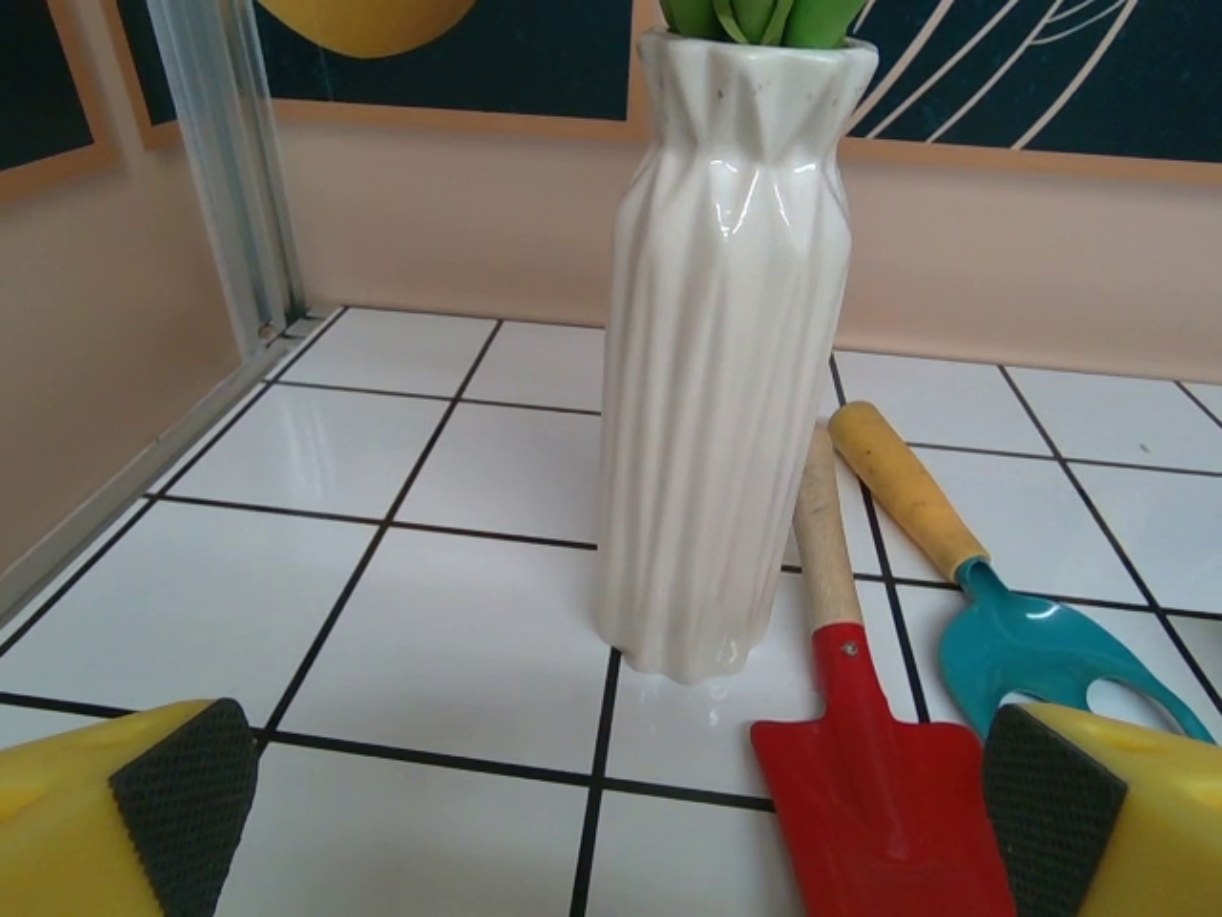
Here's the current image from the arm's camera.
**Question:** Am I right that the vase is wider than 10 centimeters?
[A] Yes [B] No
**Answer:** B

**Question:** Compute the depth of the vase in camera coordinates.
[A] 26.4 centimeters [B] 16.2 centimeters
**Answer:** B

